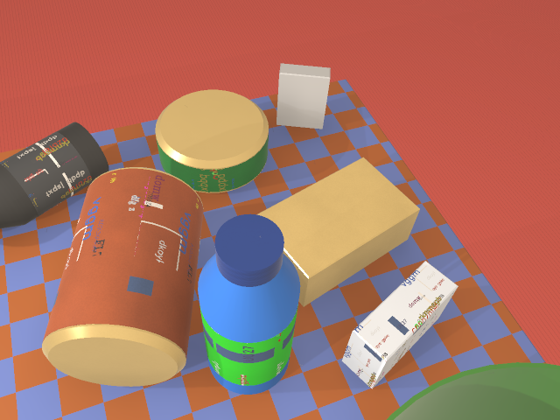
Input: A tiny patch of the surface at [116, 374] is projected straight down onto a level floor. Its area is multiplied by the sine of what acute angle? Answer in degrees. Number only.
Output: 0
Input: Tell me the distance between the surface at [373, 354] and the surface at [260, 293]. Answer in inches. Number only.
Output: 3.5
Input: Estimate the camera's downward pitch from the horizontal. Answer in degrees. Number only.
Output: 52
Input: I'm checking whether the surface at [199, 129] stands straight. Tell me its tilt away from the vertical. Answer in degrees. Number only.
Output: 90
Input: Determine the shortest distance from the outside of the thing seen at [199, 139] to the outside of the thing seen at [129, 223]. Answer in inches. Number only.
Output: 1.4
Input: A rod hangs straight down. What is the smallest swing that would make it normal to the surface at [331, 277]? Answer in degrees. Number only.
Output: 90
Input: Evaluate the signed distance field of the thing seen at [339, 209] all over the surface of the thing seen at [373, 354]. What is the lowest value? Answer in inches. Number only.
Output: 1.3
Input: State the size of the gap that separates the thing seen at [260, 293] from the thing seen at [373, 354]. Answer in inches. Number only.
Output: 1.3
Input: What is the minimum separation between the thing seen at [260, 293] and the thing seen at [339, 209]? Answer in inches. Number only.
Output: 0.9
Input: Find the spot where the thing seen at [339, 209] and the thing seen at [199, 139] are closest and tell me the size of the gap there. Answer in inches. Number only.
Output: 1.9
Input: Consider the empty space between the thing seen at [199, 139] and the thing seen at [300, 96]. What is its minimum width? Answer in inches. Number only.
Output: 0.8
